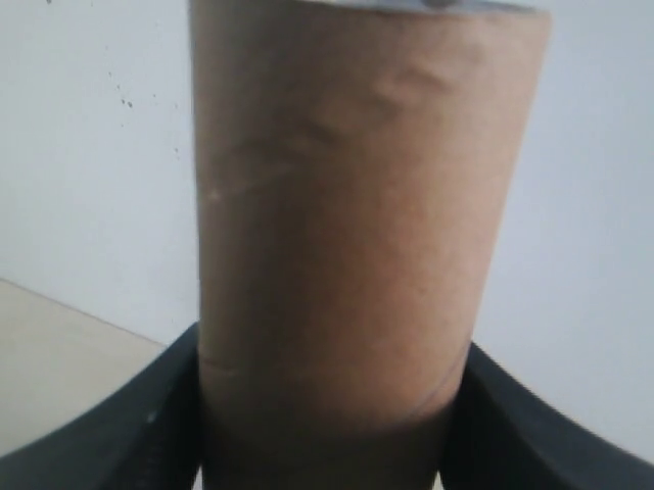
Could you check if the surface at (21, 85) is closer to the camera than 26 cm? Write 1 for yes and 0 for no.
0
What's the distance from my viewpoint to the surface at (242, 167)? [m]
0.065 m.
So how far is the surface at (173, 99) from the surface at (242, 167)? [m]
0.517 m.
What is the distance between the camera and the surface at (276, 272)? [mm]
68 mm.
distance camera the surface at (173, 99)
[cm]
54.2 cm.
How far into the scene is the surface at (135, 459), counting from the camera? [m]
0.067 m.
